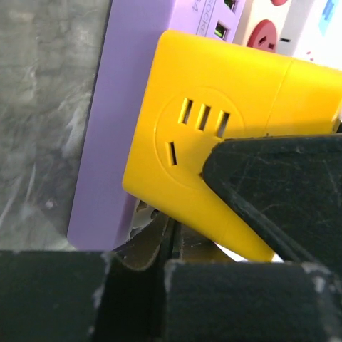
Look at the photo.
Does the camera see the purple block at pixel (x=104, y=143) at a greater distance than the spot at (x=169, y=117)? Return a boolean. True
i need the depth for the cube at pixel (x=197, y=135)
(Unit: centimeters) 8.9 cm.
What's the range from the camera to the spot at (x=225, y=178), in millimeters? 72 mm.
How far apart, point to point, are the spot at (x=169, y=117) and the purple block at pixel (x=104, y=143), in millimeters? 39 mm.
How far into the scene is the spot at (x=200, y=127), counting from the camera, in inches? 3.5 in.
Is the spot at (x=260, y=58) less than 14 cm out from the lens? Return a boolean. True
